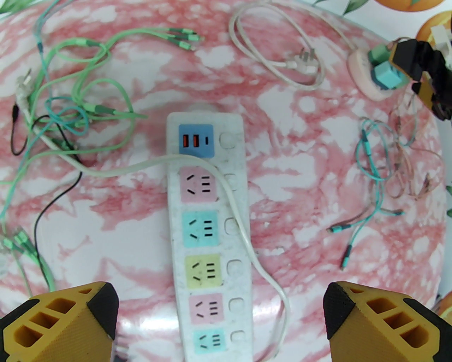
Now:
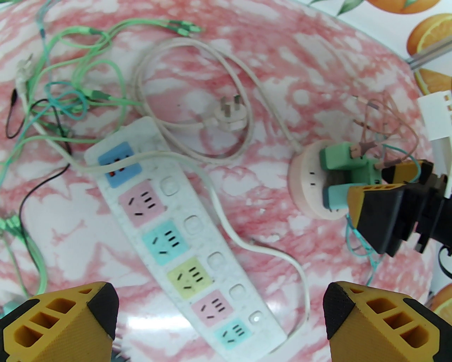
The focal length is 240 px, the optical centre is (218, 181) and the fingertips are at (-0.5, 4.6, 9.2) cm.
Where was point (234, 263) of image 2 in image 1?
[248, 277]
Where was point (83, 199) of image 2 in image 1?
[87, 216]
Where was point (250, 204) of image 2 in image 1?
[254, 218]
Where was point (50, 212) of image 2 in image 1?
[56, 228]
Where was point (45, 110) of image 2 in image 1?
[49, 125]
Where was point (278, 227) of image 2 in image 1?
[282, 240]
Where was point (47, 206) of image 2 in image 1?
[52, 223]
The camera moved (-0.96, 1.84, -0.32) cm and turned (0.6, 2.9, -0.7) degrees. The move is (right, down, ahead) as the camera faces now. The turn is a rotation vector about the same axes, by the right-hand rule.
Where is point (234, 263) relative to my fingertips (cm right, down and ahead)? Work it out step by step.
Match in image 1: (248, 277)
Lens distortion: too large to triangulate
Depth by eye ≈ 22.6 cm
Right of the camera ≈ 1.5 cm
Down from the camera ≈ 8.0 cm
From the fingertips = (right, down, depth) - fingertips = (1.5, 8.0, 22.6) - (-0.5, 4.6, 9.2) = (2.0, 3.4, 13.4) cm
Between the fingers? no
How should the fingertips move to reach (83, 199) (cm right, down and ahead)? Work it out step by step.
Match in image 1: (87, 216)
Lens distortion: too large to triangulate
Depth by eye ≈ 22.1 cm
Right of the camera ≈ -14.3 cm
Down from the camera ≈ 1.9 cm
From the fingertips = (right, down, depth) - fingertips = (-14.3, 1.9, 22.1) - (-0.5, 4.6, 9.2) = (-13.8, -2.7, 12.9) cm
Between the fingers? no
